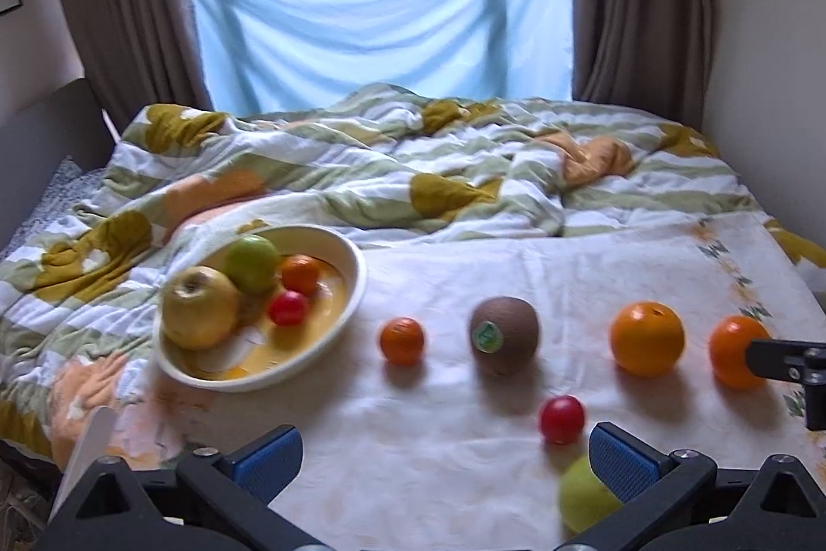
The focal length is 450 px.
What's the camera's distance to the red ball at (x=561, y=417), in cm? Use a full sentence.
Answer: In this image, the depth of the red ball at (x=561, y=417) is roughly 26.4 cm.
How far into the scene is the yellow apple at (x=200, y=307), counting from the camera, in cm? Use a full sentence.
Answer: The yellow apple at (x=200, y=307) is at a depth of 30.9 cm.
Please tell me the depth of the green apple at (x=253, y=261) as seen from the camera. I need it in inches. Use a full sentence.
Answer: In camera coordinates, the green apple at (x=253, y=261) has a depth of 14.1 in.
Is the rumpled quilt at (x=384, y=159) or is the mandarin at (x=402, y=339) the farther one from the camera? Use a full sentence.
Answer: Between the rumpled quilt at (x=384, y=159) and the mandarin at (x=402, y=339), the greater distance from the camera belongs to the rumpled quilt.
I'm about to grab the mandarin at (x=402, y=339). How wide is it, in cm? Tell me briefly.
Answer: The breadth of the mandarin at (x=402, y=339) is about 3.4 cm.
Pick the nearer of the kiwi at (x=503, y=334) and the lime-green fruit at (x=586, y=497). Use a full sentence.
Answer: Checking the kiwi at (x=503, y=334) against the lime-green fruit at (x=586, y=497), the one with less depth is the lime-green fruit.
